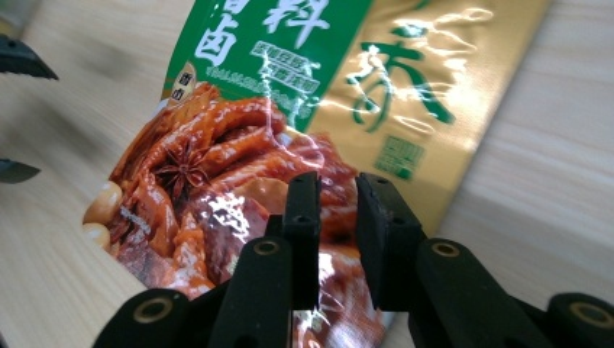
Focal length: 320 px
the surface at (548, 142) camera range:
9 centimeters
less depth (the surface at (594, 260) vs the surface at (291, 145)):
the surface at (594, 260)
line length the surface at (548, 142) to the surface at (448, 118):
3 centimeters
the surface at (464, 73) observed depth:
10 centimeters
3D dist the surface at (152, 193) to the surface at (464, 73):
12 centimeters
